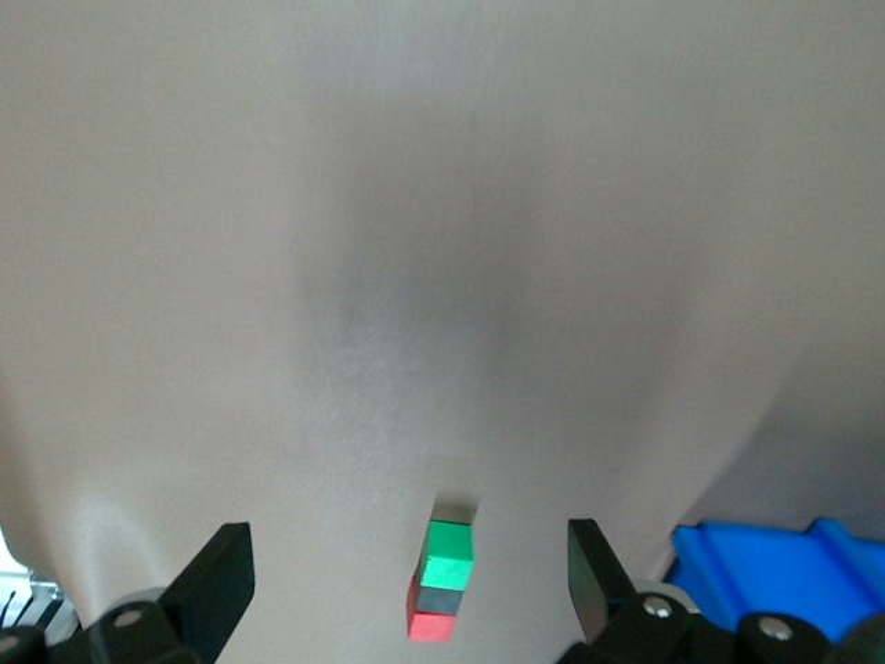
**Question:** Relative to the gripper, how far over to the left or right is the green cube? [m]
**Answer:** Right: 0.014 metres

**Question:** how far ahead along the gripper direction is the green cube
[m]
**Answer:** Roughly 0.241 metres

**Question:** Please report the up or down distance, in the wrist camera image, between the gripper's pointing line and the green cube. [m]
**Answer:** Down: 0.142 metres

